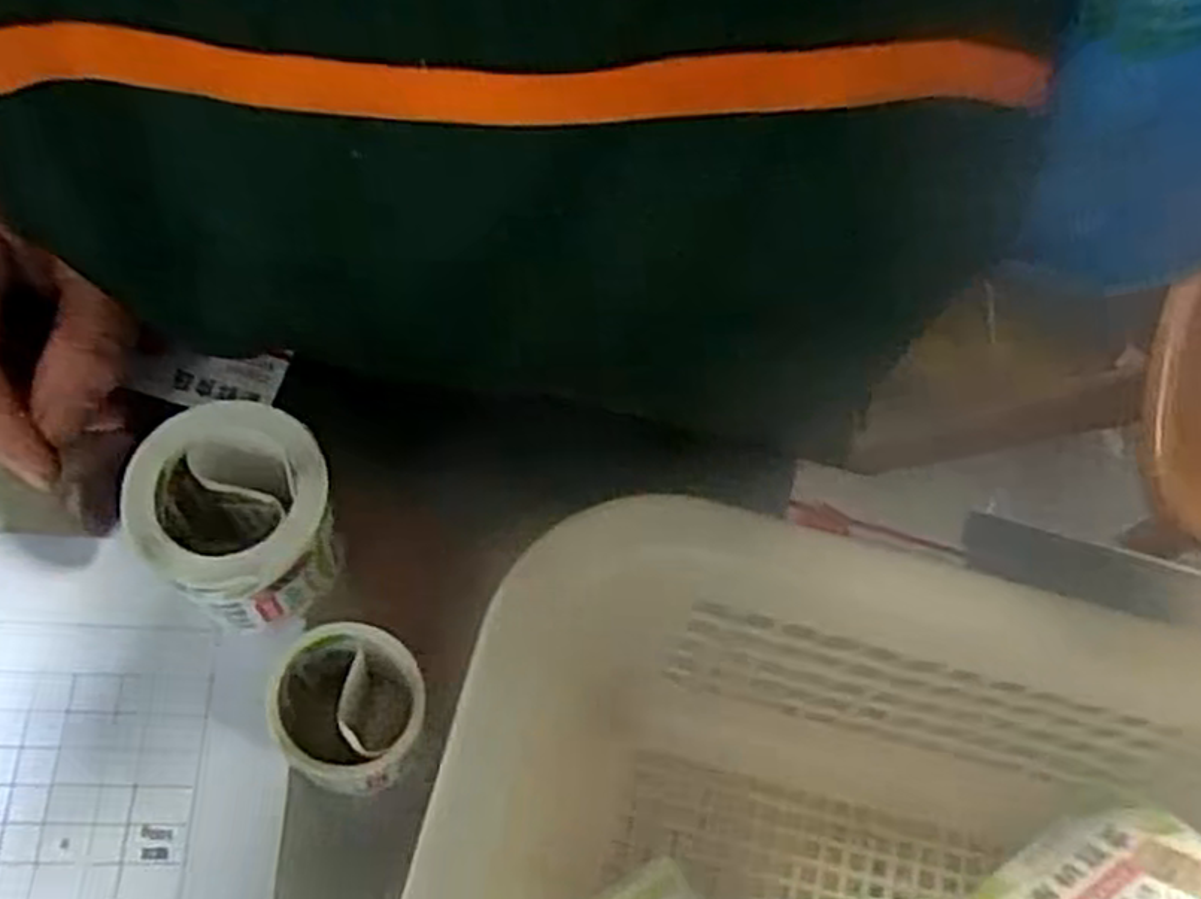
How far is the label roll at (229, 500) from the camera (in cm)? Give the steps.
Edge pixels: (234, 401), (235, 627)
Actual size ≈ 6.2 cm
Size in the image = sqrt((235 - 234)^2 + (627 - 401)^2) = 226 px
Focal length ≈ 1030 px
Depth = focal length * actual size / size in the image = 1030 * 6.2 / 226 = 28.3 cm
